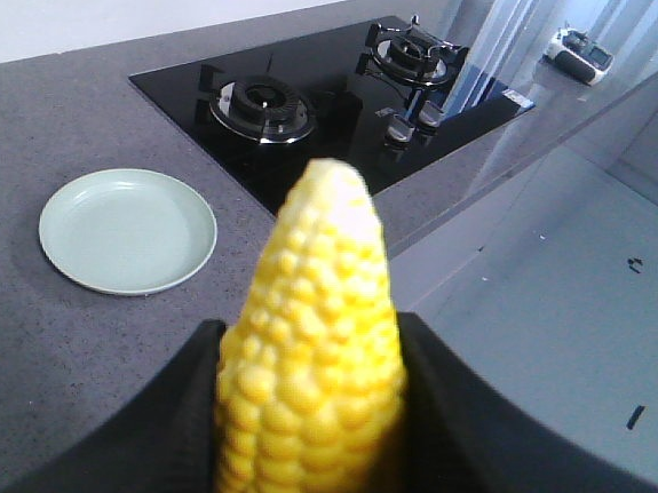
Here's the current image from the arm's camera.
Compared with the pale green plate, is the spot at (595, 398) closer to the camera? no
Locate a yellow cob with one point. (317, 249)
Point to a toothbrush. toothbrush not found
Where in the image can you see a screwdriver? no screwdriver visible
